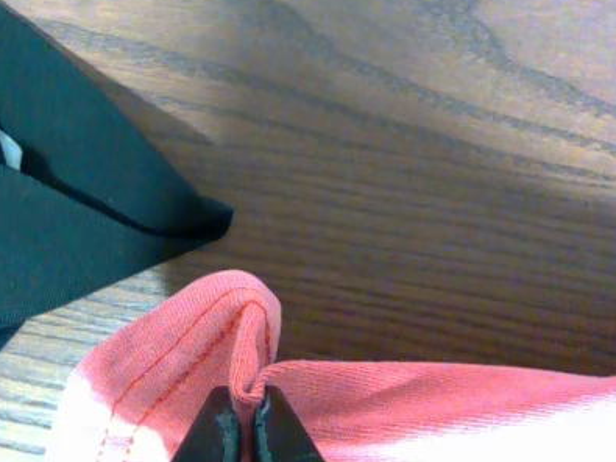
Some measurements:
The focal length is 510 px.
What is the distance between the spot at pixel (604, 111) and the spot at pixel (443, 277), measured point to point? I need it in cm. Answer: 9.0 cm
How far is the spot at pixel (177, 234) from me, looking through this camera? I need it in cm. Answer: 18.5 cm
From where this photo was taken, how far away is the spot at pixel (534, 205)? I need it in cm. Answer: 21.0 cm
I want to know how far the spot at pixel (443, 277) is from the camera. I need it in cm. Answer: 20.8 cm
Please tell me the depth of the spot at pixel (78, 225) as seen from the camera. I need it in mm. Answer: 178 mm
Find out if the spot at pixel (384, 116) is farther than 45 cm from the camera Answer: Nope
